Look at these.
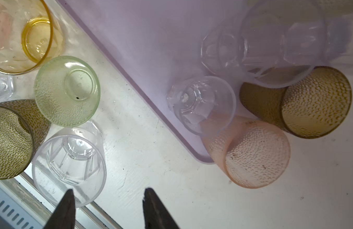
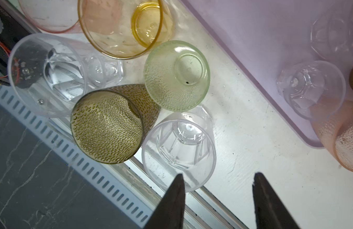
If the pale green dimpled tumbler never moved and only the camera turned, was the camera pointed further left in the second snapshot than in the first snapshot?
yes

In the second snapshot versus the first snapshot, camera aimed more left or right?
left

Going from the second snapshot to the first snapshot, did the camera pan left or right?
right

